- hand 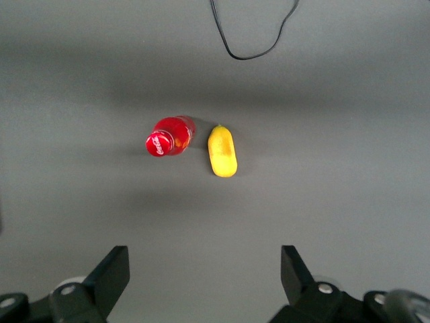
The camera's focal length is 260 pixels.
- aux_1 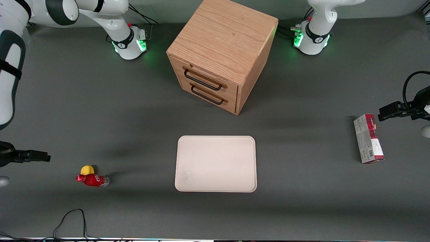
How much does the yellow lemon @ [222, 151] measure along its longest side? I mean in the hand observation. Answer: Around 8.5 cm, longest side.
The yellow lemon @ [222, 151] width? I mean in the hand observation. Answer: The yellow lemon @ [222, 151]: about 4.2 cm.
